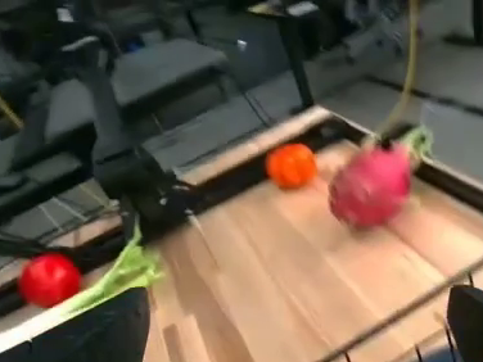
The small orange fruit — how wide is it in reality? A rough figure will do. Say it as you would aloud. eight centimetres
